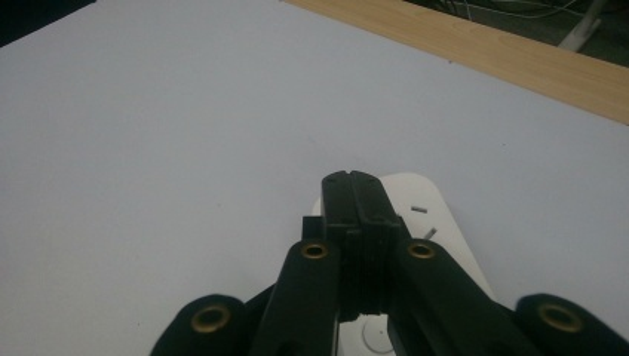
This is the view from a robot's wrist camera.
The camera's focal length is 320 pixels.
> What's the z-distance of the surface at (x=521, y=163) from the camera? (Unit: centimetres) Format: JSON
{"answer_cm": 20.7}
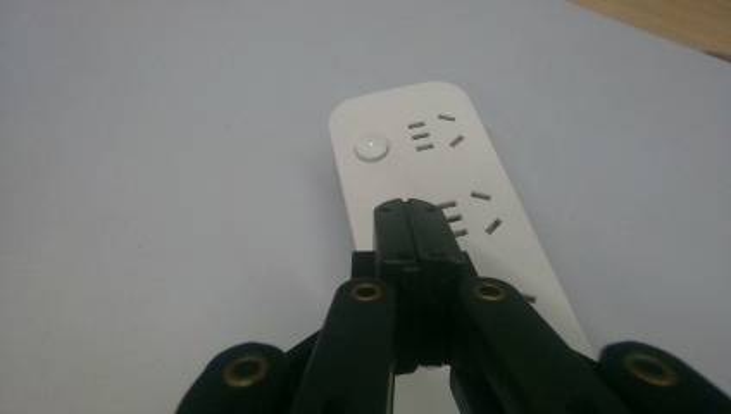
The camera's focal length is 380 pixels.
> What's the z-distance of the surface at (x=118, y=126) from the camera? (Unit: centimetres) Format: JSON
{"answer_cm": 22.0}
